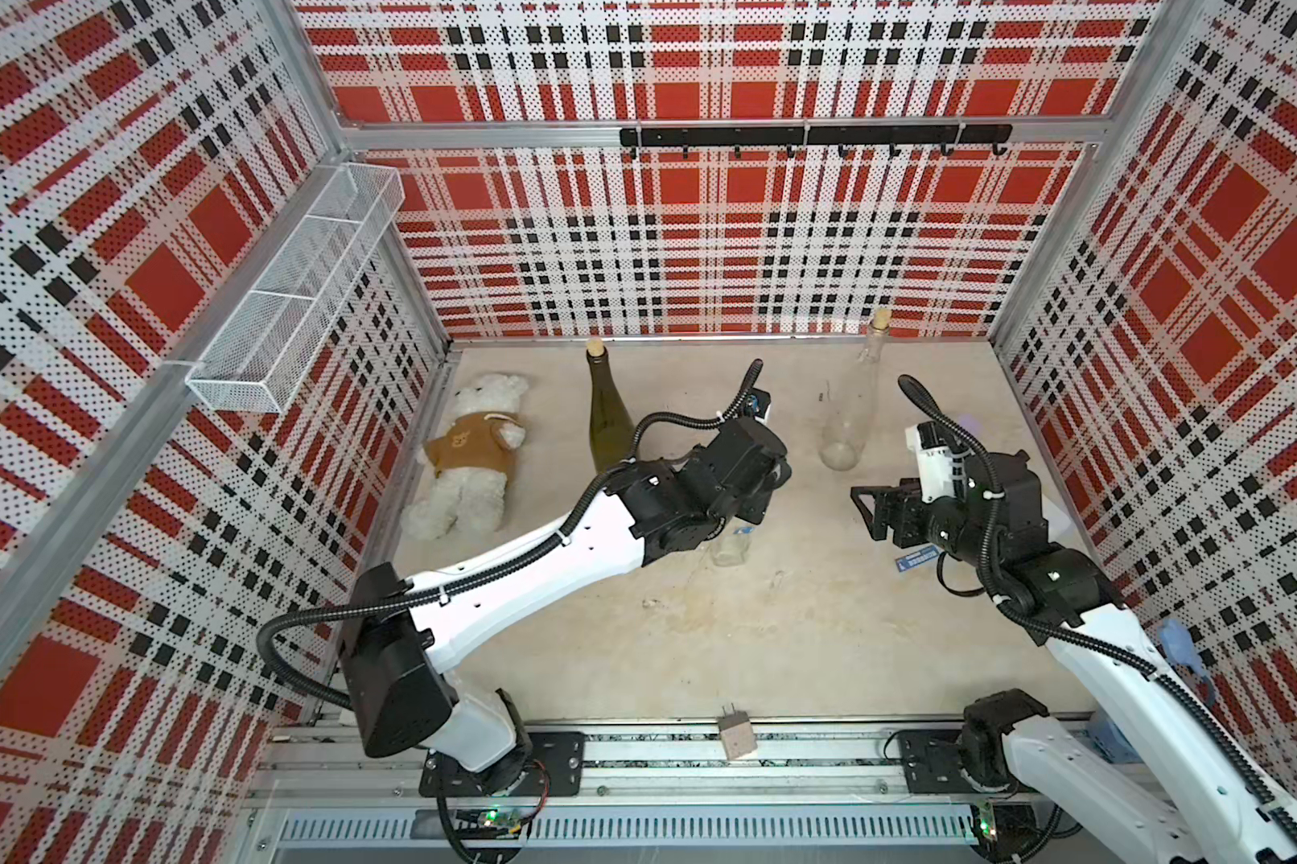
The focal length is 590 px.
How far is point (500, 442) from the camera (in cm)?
96.2
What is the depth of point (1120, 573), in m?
0.94
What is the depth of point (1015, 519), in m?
0.56
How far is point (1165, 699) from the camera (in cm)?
45.3
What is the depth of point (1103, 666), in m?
0.48
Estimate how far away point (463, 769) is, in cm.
61.2
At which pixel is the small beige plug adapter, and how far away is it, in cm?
(738, 737), 75.3 cm
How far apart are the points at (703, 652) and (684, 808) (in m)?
0.19
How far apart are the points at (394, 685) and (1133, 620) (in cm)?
58.1
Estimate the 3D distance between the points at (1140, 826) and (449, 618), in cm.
59.1
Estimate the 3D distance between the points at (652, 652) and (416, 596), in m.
0.50
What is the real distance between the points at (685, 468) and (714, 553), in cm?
41.7
